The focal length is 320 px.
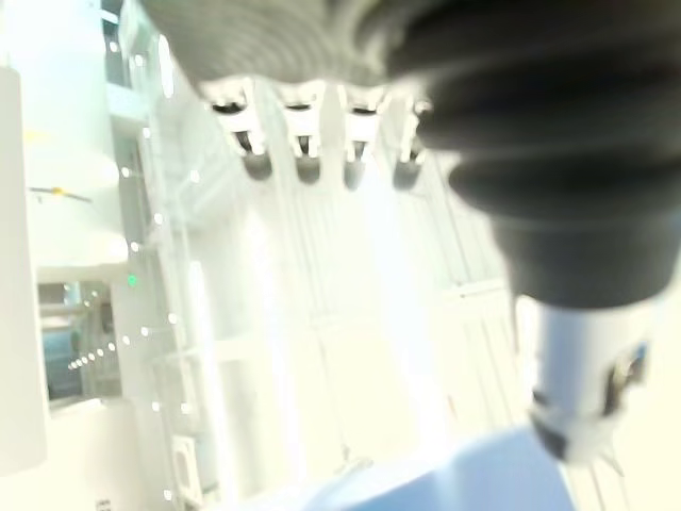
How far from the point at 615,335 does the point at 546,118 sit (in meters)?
0.11

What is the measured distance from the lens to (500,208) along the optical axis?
0.07 metres

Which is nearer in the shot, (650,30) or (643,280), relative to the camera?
(650,30)

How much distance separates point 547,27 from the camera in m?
0.05

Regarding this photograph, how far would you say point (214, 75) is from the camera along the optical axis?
14.6cm

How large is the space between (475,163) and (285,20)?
3.62 inches

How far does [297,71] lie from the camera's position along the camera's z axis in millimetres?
133

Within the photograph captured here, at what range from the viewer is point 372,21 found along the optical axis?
0.344 feet

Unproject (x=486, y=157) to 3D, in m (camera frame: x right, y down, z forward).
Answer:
(0.028, -0.021, 0.065)

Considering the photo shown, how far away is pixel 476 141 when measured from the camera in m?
0.06

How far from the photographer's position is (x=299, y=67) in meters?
0.13

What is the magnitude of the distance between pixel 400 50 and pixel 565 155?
65 millimetres

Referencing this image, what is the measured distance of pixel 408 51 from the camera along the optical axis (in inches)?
2.80

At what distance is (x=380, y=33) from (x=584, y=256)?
9.9 centimetres

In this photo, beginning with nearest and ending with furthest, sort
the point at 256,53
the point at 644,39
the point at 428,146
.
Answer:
1. the point at 644,39
2. the point at 428,146
3. the point at 256,53

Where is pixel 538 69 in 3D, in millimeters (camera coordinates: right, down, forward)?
(30, -30, 51)

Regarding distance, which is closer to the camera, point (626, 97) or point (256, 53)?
point (626, 97)

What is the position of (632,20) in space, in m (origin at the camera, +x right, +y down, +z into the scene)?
(0.039, -0.033, 0.043)

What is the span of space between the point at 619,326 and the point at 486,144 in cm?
10.4

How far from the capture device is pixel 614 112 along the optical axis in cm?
5.0

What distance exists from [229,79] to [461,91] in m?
0.14

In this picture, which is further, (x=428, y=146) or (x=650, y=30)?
(x=428, y=146)

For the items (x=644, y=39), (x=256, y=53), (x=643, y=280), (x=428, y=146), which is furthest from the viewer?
(x=256, y=53)
